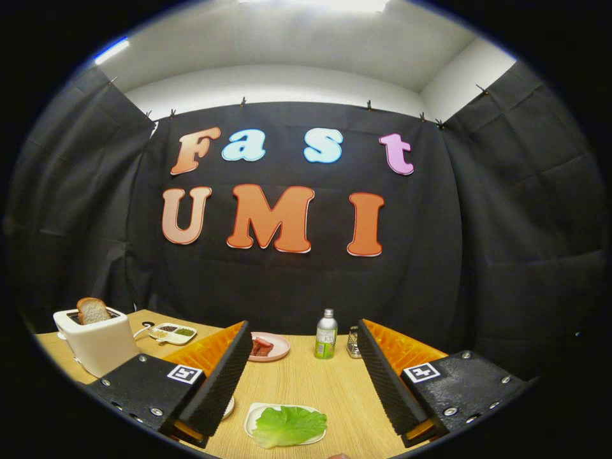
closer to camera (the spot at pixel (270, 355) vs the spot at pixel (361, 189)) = The spot at pixel (270, 355).
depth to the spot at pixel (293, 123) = 1060 millimeters.
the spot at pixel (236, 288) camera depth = 822 millimeters.
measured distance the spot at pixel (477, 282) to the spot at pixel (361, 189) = 757 millimeters.
